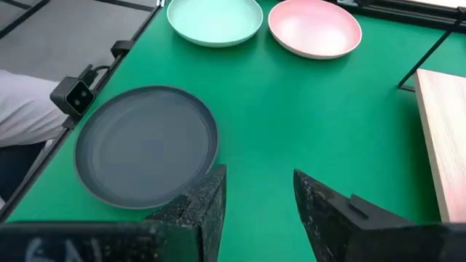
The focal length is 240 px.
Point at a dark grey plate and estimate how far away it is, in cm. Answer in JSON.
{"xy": [148, 142], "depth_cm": 33.7}
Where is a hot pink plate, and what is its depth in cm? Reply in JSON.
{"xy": [314, 28], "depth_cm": 49.3}
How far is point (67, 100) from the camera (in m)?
0.332
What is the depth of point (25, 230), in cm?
3.7
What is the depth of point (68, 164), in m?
0.321
